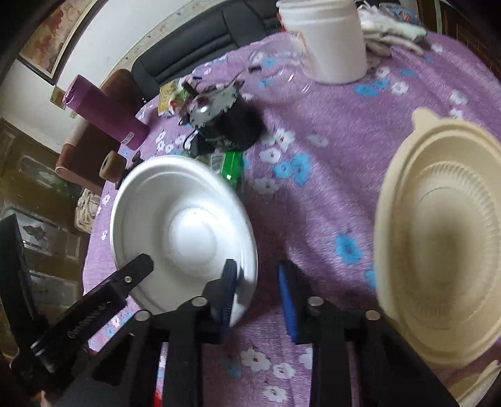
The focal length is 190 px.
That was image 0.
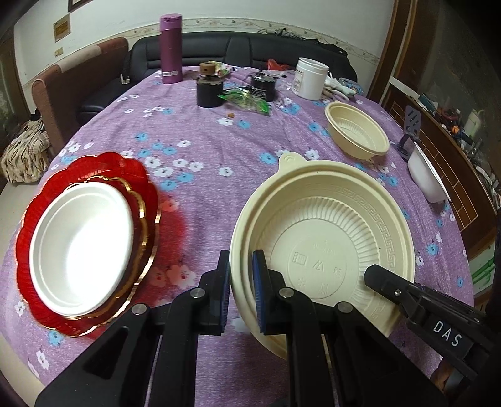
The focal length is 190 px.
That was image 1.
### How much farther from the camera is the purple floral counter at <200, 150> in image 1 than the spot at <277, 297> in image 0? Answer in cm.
14.1 cm

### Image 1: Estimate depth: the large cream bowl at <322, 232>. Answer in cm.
15.6 cm

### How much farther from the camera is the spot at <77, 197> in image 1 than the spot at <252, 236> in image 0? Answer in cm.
4.3 cm

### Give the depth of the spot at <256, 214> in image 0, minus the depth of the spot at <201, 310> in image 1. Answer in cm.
8.3 cm

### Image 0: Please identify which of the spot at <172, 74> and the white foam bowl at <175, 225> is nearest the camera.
The white foam bowl at <175, 225>

